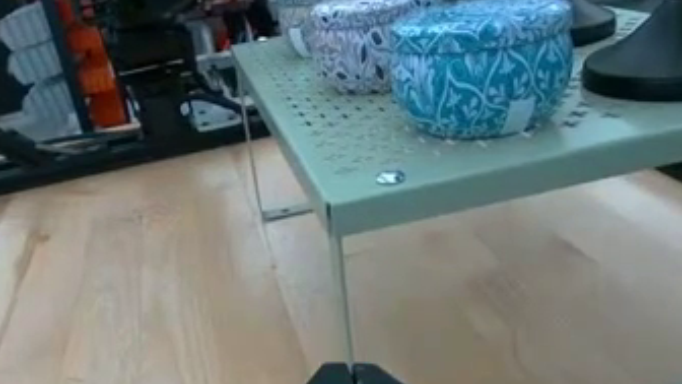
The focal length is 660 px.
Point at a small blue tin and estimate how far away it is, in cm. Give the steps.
Pixel: (484, 49)
Endpoints: (392, 65), (571, 65)
Apparent span = 571 - 392 = 179 px
Actual span ~ 5.9 cm
Depth = focal length * actual span / apparent span = 660 * 5.9 / 179 = 21.8 cm
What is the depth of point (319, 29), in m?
0.295
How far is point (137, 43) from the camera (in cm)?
66.1
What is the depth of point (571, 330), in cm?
34.4
